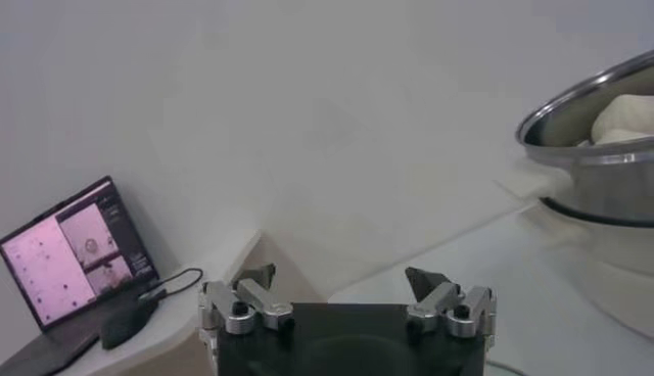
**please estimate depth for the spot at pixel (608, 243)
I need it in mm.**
307mm.

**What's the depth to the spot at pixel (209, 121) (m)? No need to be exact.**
0.69m.

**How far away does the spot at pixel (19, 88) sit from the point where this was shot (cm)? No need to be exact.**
71cm.

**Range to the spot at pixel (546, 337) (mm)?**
394mm.

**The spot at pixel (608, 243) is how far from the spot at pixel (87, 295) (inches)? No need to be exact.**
37in.

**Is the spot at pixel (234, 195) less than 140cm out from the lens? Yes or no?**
Yes.

